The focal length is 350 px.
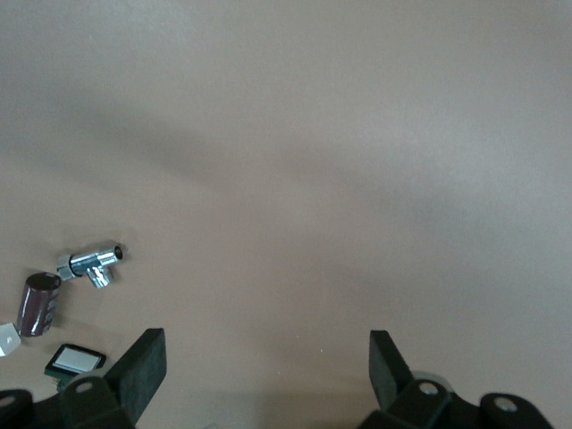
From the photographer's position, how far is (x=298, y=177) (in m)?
0.335

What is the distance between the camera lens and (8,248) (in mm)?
345

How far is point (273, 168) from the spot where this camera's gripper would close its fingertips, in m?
0.199

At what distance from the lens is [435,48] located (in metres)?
0.301

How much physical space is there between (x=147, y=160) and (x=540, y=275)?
0.438 metres

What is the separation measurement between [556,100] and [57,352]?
0.568 meters

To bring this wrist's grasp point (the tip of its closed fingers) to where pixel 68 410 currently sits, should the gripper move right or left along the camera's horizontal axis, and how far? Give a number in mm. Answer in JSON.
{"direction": "left", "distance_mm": 50}

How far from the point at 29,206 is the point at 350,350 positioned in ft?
1.231

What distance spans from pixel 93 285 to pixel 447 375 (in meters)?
0.433

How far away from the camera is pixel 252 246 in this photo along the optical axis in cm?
35.8

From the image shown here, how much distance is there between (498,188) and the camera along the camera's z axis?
349 mm

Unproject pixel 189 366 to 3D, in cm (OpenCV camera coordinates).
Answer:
(-11.7, 17.6, 40.8)

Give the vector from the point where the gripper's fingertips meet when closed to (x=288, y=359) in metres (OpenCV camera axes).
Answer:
(0.010, 0.107, 0.248)

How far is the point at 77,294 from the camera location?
0.367 m

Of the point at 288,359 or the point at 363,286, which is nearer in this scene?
the point at 363,286

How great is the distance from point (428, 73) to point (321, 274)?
0.221m

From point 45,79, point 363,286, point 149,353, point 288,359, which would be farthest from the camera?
point 288,359

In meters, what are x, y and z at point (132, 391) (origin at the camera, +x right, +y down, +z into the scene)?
(-0.054, 0.060, 0.119)

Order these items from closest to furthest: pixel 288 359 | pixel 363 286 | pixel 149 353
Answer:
pixel 149 353, pixel 363 286, pixel 288 359

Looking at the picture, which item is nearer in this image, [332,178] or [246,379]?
[332,178]

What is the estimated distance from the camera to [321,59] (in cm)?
29.9

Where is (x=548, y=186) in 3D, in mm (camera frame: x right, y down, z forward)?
(265, -33, 351)

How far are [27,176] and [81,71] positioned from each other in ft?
0.374

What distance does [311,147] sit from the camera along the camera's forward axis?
0.326m

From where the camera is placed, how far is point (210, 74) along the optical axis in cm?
29.9

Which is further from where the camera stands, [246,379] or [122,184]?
[246,379]

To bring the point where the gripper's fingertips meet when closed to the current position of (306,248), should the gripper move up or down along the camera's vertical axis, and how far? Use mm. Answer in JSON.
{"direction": "up", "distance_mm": 30}
